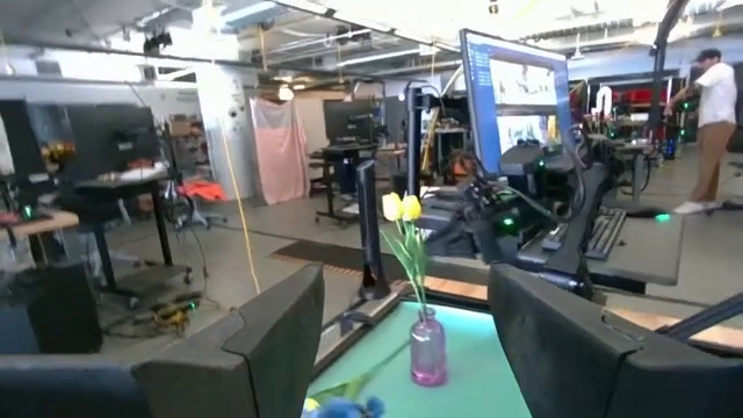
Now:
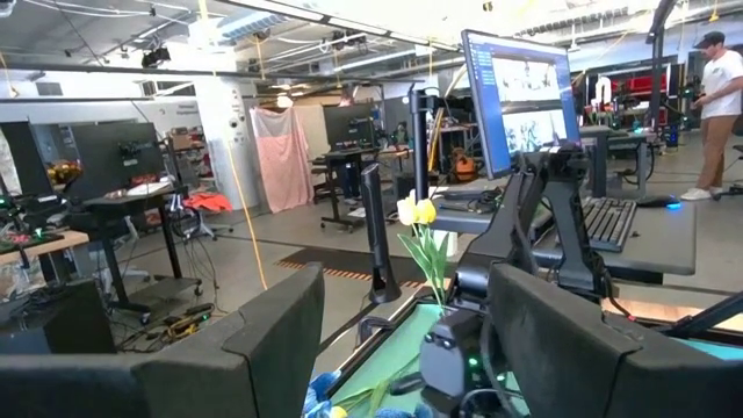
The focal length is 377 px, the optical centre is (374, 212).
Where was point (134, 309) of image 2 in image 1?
[121, 294]
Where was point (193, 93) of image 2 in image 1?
[194, 80]
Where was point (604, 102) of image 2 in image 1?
[604, 112]
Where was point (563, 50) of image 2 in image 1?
[563, 56]
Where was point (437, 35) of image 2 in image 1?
[441, 35]
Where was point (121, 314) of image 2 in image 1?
[108, 297]
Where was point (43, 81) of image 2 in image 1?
[42, 60]
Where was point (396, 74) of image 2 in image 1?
[398, 73]
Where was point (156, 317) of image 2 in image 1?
[143, 303]
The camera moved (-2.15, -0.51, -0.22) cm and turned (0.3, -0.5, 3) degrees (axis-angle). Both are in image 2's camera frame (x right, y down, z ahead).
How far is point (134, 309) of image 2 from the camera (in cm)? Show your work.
Match in image 1: (121, 294)
Lens distortion: small
With the camera's turn undone = (121, 294) rotated by (-0.3, 0.5, -3) degrees = (130, 309)
Parallax in x = 130 − 134 = -4 px, too small to triangulate
Estimated depth ≈ 297.0 cm
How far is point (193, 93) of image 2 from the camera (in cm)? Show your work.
Match in image 1: (194, 80)
Lens distortion: small
With the camera's turn undone = (194, 80) rotated by (-0.3, 0.5, -3) degrees = (192, 92)
Parallax in x = 192 − 193 = -1 px, too small to triangulate
Estimated depth ≈ 589.1 cm
